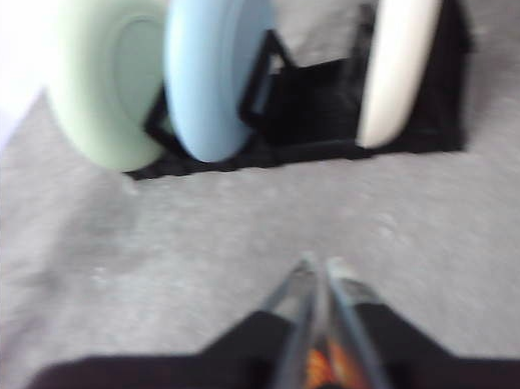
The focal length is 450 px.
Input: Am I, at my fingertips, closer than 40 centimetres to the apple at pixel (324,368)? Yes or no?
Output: yes
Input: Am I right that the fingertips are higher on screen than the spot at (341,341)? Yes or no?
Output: yes
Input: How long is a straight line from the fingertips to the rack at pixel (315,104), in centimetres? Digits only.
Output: 34.7
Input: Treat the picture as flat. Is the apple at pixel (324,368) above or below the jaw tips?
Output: below
